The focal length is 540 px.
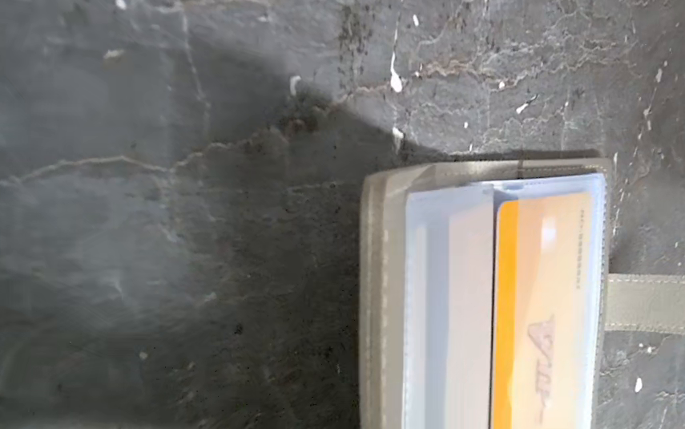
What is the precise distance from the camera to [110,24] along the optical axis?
9.2 centimetres

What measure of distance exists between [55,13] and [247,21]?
3.2cm

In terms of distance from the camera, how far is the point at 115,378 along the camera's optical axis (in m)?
0.093

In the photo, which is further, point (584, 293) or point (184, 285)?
point (584, 293)

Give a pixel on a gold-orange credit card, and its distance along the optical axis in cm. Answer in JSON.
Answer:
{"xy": [541, 350], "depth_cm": 15.5}

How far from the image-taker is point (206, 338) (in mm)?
103

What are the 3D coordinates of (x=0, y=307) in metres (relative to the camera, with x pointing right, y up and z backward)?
(-0.050, -0.013, -0.084)

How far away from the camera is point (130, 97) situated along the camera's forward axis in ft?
0.310

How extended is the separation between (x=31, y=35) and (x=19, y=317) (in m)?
0.039

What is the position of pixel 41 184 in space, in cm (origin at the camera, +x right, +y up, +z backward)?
(-4.5, 0.4, -8.7)

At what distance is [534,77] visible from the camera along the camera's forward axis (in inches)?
6.55

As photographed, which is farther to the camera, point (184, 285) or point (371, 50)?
point (371, 50)

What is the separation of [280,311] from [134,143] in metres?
0.041

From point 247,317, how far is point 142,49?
0.158ft

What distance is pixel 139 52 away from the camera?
9.5cm

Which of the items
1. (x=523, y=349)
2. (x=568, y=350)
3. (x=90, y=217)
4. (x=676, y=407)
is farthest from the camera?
(x=676, y=407)

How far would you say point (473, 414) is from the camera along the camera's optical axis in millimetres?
125

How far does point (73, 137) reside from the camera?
89 mm
